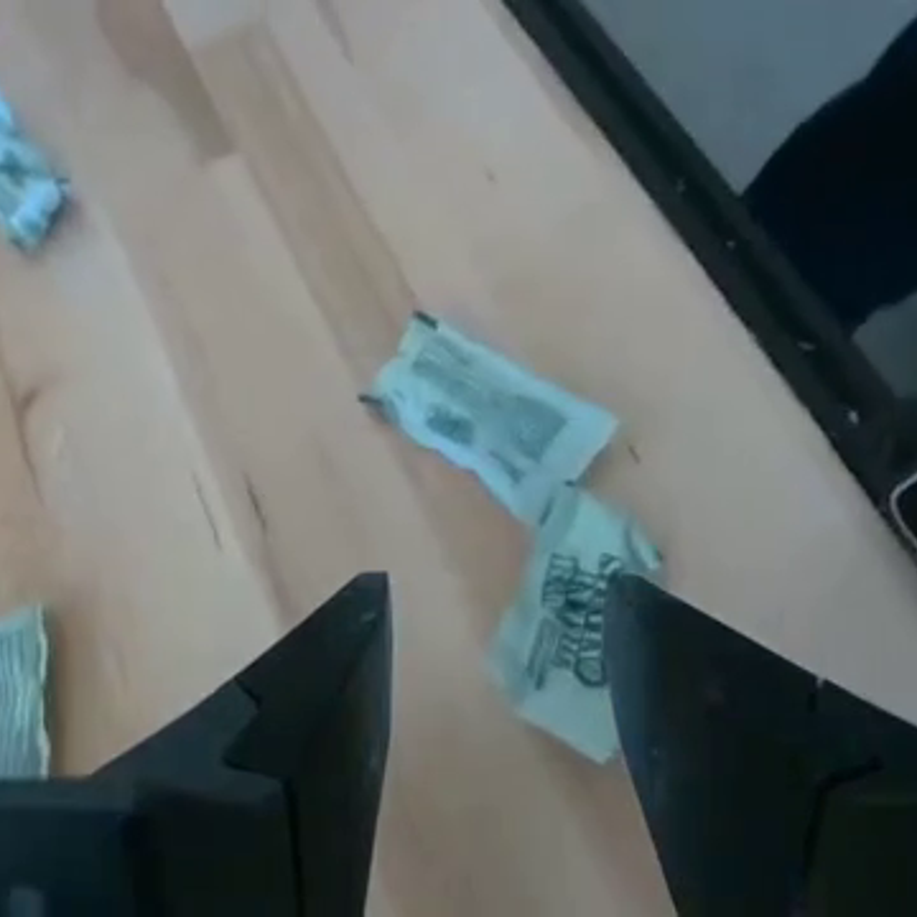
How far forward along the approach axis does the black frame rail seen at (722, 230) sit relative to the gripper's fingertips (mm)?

Roughly 135 millimetres ahead of the tips.

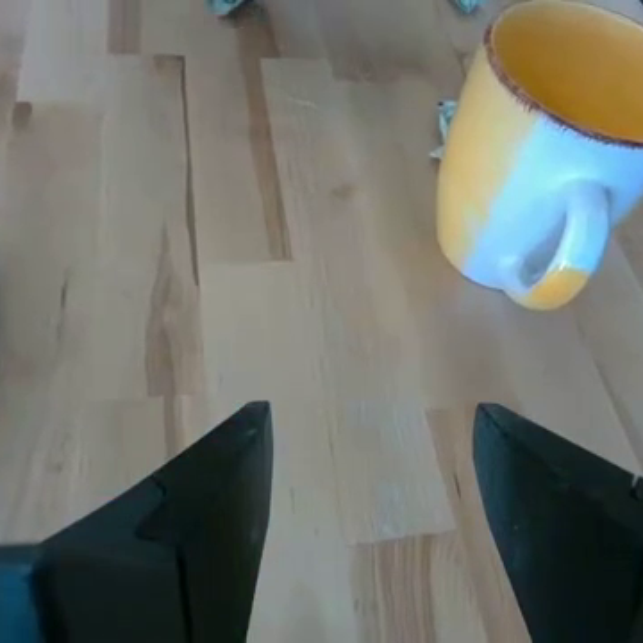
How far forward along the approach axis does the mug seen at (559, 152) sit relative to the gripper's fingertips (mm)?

Roughly 105 millimetres ahead of the tips.

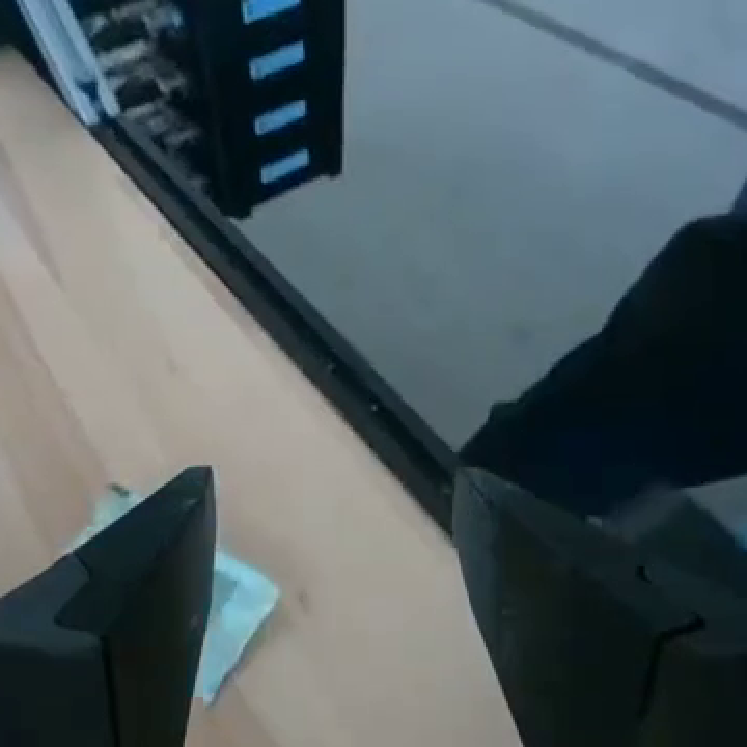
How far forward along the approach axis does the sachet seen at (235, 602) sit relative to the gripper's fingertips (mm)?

Roughly 48 millimetres ahead of the tips.

